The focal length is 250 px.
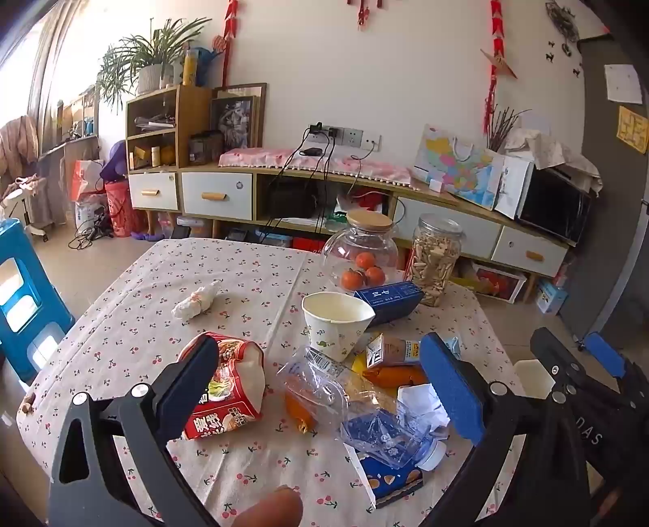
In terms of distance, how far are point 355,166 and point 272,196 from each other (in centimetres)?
35.5

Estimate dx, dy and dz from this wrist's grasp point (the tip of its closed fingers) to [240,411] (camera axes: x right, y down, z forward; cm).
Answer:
(-7.6, 10.3, 7.3)

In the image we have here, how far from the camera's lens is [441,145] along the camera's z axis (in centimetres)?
94.2

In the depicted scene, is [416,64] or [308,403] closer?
[308,403]

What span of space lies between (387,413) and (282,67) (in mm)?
1323

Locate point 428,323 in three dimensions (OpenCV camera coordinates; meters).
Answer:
(0.187, 0.094, 0.393)

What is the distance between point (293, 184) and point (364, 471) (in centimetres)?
98.1

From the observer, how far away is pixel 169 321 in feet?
1.087

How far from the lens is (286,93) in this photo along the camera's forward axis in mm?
971

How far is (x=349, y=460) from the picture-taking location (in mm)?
200

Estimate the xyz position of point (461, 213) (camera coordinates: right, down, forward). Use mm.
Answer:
(553, -214, 846)

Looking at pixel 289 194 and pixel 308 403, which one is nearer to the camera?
pixel 308 403

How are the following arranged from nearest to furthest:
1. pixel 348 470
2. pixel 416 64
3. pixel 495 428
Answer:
1. pixel 495 428
2. pixel 348 470
3. pixel 416 64

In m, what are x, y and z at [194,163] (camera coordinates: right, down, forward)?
(-0.588, -0.490, 0.994)

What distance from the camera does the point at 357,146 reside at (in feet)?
3.467

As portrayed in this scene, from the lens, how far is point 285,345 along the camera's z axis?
0.330 m

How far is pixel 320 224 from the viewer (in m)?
0.973

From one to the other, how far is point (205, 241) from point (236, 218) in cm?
49.7

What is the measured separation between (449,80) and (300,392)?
51.23 inches

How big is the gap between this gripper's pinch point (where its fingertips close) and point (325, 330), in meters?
0.156

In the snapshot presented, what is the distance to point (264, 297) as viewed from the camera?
0.406m

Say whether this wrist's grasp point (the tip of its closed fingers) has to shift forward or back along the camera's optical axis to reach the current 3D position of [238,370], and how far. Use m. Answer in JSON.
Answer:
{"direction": "forward", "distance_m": 0.090}

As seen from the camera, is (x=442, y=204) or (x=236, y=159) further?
(x=236, y=159)

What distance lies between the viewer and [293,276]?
467mm

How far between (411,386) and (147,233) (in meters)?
1.516

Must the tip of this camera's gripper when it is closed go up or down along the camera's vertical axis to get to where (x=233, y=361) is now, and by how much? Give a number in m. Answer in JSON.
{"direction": "down", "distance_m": 0.057}

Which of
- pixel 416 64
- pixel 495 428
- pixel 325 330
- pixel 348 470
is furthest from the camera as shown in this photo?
pixel 416 64
